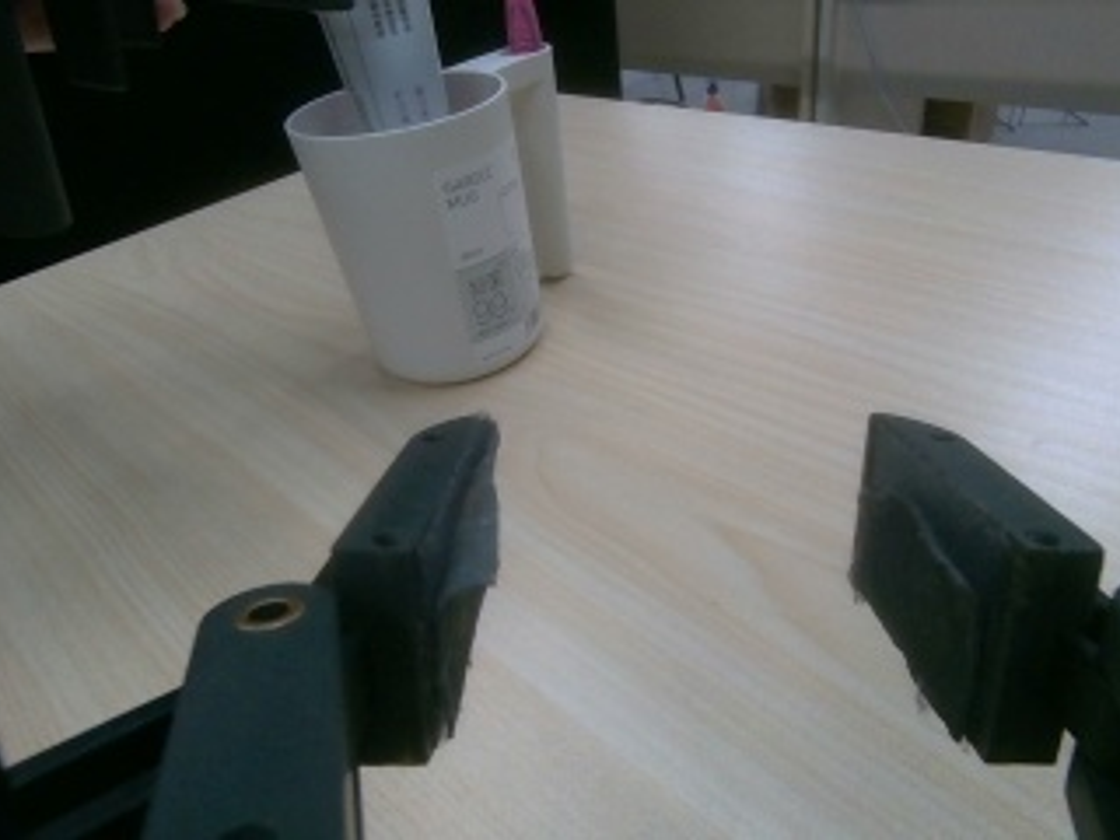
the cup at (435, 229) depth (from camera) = 0.25 m
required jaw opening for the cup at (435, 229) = 0.07 m
